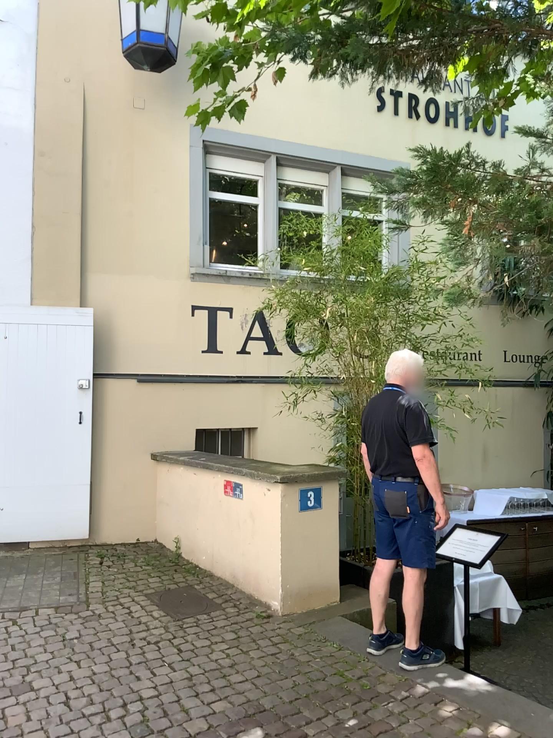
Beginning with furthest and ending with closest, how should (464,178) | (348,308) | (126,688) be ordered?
(348,308), (126,688), (464,178)

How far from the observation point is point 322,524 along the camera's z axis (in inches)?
173

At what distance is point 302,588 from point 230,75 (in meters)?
3.66

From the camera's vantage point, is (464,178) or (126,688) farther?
(126,688)

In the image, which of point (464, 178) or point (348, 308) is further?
point (348, 308)

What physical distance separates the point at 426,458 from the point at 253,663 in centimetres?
148

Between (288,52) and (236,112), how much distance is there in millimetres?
638

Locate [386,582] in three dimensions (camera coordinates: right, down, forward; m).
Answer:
(0.63, 1.26, 3.59)

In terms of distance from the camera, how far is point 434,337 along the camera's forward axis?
492cm

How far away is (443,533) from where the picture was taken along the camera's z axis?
3.49 m

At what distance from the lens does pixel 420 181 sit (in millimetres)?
2305

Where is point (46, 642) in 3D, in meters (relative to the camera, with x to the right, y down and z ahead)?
(-1.37, 1.64, 3.65)

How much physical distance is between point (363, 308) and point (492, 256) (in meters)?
2.38

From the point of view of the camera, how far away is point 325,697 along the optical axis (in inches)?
119

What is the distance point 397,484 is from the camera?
342 centimetres

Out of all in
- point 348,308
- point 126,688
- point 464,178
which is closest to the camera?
point 464,178

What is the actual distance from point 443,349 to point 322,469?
4.75ft

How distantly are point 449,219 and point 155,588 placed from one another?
3.49 m

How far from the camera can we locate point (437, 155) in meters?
2.20

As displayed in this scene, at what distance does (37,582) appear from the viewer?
15.2 feet

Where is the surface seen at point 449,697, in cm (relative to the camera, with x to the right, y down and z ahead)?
(83, 160, 298)

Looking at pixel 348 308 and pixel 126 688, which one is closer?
pixel 126 688

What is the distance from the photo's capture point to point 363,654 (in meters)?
3.53
